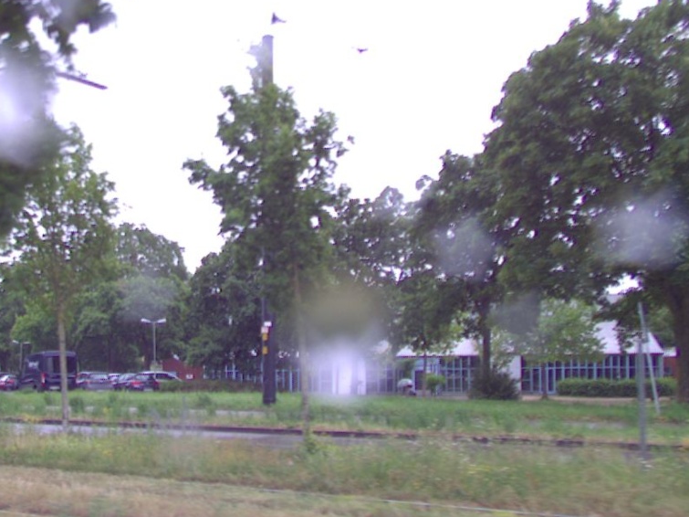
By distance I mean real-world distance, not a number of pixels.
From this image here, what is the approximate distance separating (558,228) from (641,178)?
3743mm

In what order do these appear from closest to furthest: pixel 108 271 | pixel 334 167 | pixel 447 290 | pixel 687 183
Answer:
pixel 334 167
pixel 108 271
pixel 687 183
pixel 447 290

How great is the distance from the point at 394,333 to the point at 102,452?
96.3 feet

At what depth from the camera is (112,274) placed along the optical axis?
57.4 ft

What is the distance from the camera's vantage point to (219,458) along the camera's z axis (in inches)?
505

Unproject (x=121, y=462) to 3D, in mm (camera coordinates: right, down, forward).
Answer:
(-3369, 2996, 13319)

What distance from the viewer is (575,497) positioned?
996 cm

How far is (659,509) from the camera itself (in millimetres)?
9379

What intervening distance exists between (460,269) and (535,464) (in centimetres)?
2469

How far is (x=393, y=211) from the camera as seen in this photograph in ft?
145

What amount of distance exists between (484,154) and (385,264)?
18.7 metres

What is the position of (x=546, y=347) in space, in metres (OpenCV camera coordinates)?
(15.07, 6.76, 73.10)

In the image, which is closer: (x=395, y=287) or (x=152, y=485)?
(x=152, y=485)

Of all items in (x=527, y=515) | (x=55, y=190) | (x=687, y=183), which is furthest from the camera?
(x=687, y=183)

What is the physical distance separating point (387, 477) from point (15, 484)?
4.78 meters

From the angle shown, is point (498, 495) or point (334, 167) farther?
point (334, 167)

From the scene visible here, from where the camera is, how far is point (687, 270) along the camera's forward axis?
2524 cm

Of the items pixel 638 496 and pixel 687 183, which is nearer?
pixel 638 496

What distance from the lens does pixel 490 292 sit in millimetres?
34839

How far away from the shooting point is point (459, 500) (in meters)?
10.6

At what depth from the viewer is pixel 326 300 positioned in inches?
572

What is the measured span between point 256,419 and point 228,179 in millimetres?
10277

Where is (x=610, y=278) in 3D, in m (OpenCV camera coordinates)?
(6.97, 0.58, 26.11)
